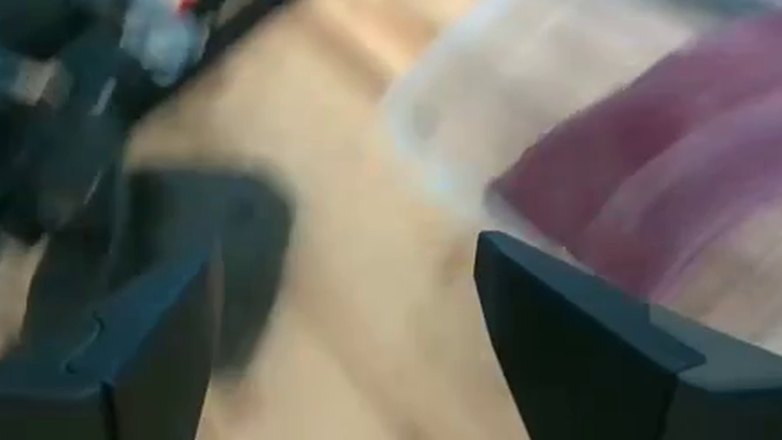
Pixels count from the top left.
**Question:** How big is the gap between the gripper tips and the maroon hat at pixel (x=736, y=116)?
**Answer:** Approximately 8 in.

